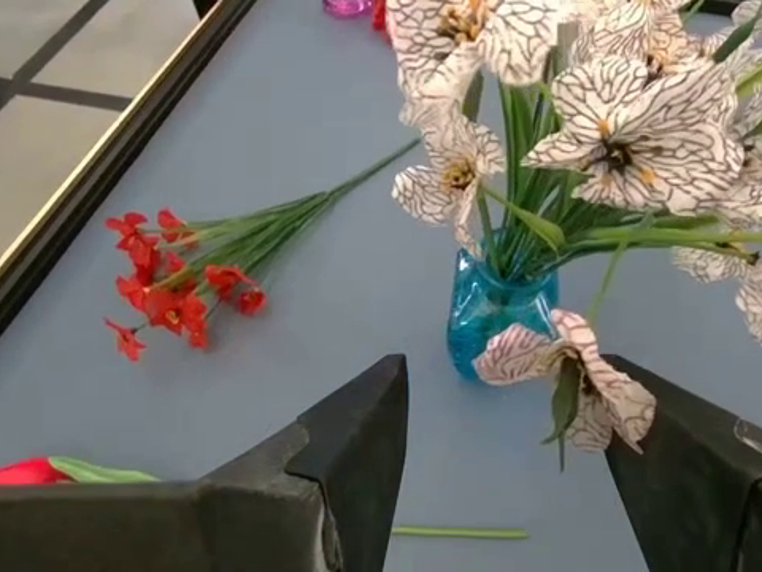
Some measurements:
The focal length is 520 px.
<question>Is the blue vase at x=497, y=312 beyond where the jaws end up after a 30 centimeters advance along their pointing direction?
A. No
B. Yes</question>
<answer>A</answer>
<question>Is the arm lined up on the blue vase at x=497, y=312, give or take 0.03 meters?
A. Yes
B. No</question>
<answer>B</answer>
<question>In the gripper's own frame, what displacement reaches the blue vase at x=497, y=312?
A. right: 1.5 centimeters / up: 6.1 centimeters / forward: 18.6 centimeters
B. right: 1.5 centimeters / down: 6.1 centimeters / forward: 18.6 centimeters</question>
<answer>B</answer>
